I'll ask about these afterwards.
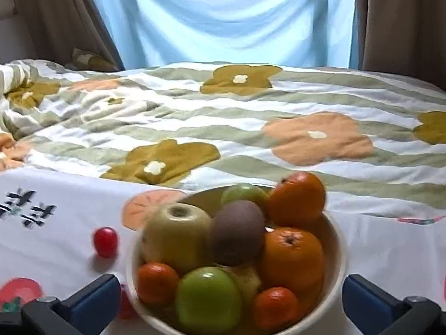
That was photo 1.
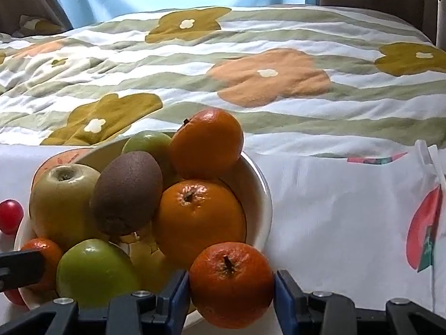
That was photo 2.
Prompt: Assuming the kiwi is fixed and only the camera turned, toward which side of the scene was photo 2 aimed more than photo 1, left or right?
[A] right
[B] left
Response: [A] right

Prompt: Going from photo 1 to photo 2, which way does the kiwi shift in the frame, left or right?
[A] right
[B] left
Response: [B] left

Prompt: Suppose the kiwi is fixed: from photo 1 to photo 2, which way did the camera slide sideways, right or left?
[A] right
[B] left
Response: [A] right

